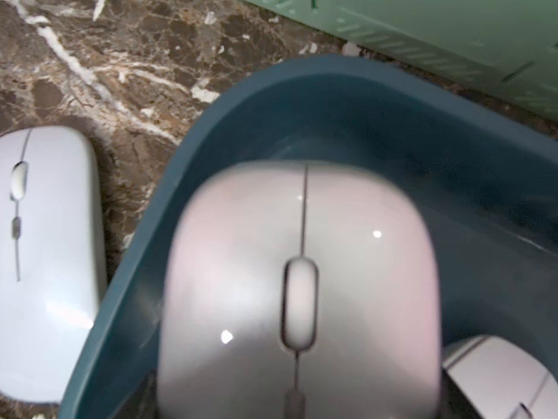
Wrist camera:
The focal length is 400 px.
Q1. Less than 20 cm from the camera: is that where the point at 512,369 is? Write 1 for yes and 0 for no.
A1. 1

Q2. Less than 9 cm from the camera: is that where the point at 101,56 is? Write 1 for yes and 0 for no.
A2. 0

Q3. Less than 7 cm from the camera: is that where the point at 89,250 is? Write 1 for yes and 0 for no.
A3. 0

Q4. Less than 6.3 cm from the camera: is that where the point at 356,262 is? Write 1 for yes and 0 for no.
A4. 0

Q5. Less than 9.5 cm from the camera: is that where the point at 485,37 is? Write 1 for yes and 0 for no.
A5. 0

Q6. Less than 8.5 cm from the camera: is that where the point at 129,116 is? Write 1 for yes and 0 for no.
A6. 0

